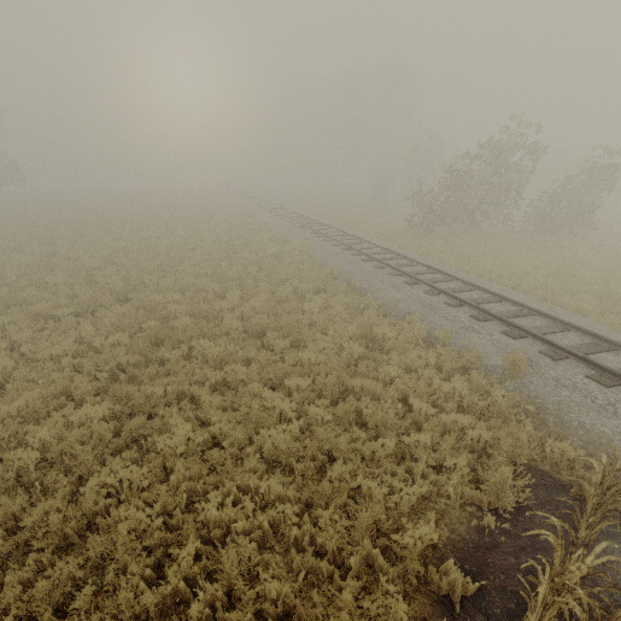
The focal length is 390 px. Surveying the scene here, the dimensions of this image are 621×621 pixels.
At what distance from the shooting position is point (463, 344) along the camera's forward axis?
10706mm

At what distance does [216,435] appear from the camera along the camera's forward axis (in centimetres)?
734

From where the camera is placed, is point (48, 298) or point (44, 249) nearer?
point (48, 298)

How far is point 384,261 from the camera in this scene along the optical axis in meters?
17.4

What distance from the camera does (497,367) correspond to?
31.5 ft

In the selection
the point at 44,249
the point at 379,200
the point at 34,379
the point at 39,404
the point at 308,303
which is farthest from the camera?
the point at 379,200

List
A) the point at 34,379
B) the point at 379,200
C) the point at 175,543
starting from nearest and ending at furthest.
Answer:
the point at 175,543 < the point at 34,379 < the point at 379,200

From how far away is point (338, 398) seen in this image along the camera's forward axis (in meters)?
8.96

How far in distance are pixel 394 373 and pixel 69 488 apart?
6.97m

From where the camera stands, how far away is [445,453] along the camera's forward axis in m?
6.94

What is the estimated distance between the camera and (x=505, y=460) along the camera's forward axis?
6481 millimetres

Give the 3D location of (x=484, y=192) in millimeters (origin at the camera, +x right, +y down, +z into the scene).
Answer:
(11013, -7549, 25445)

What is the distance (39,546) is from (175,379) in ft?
13.7

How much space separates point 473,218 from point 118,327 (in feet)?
72.6

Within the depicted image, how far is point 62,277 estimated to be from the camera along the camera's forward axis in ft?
49.2

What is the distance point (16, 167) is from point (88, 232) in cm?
2251

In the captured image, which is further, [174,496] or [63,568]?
[174,496]

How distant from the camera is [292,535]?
5410mm

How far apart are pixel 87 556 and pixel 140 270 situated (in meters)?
14.0

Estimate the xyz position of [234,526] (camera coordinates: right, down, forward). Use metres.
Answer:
(-1.13, 3.17, 5.59)

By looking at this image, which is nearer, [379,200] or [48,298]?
[48,298]

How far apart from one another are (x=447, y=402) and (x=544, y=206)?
845 inches
